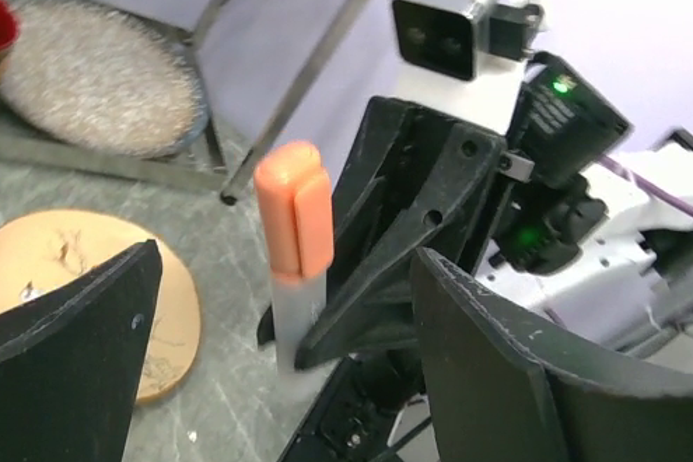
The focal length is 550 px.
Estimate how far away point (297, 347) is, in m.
0.204
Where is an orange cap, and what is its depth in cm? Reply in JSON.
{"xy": [291, 181], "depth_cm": 15.9}
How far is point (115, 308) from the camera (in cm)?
11.4
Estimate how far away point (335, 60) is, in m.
0.801
